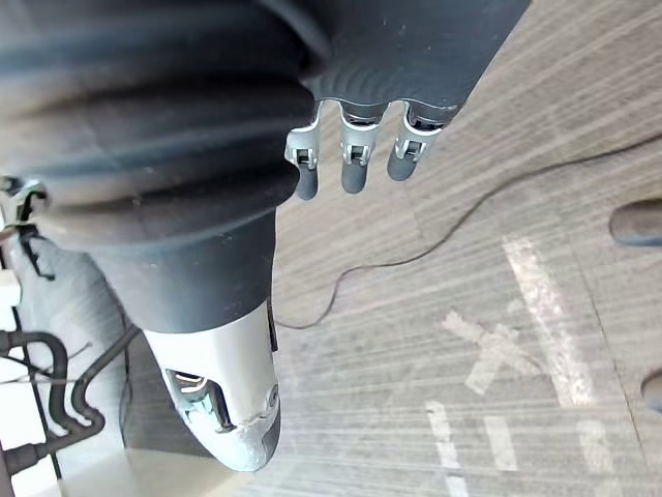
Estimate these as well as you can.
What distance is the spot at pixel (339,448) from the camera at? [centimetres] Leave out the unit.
85.2
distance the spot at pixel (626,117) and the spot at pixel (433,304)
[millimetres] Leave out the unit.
445
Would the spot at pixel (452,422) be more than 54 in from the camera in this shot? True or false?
False
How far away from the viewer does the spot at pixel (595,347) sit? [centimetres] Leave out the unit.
52.9
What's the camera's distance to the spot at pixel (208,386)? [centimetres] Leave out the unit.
8.2
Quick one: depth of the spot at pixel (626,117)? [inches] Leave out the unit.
19.1
